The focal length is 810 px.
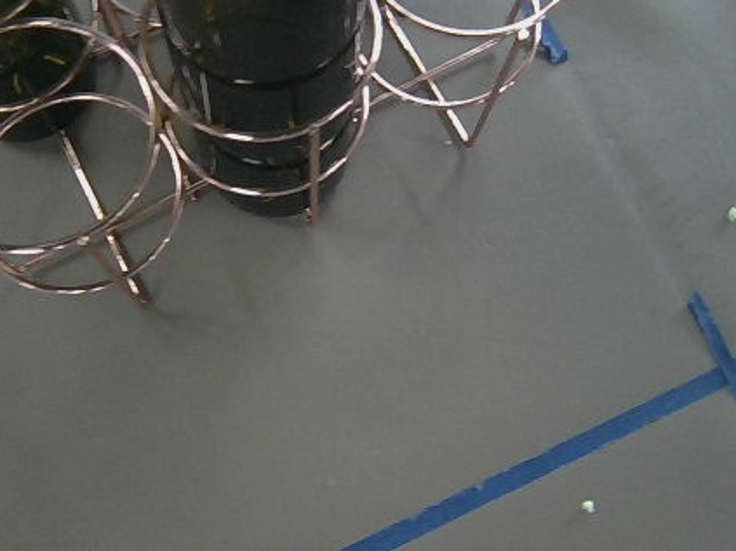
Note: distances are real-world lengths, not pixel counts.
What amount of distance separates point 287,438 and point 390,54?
0.20m

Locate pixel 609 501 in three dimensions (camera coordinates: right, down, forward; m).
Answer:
(0.109, 0.102, 0.371)

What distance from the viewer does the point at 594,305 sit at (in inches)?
15.48

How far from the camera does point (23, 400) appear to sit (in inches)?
14.15

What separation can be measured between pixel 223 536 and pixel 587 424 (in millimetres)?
172

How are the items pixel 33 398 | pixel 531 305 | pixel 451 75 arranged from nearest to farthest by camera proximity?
pixel 33 398, pixel 531 305, pixel 451 75

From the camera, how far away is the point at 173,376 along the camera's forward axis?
0.37 metres

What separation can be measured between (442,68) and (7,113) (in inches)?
8.32

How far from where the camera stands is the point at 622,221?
1.329ft

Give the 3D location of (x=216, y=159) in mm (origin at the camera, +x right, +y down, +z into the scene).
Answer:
(-64, -49, 339)

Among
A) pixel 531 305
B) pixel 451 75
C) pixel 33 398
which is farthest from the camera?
pixel 451 75

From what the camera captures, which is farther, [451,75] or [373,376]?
[451,75]

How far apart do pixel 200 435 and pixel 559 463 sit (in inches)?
6.42

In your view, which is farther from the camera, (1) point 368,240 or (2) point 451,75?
(2) point 451,75

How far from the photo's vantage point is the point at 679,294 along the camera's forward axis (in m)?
0.40

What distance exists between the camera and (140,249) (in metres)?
0.38

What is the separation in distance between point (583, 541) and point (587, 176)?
0.573ft

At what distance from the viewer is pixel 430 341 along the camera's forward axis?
1.253 ft

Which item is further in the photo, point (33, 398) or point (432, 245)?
point (432, 245)

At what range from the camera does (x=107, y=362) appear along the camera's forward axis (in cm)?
36.7

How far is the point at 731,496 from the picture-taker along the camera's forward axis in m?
0.38

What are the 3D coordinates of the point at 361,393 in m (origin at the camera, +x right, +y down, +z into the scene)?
(-0.003, 0.054, 0.373)

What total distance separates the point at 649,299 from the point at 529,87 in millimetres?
123
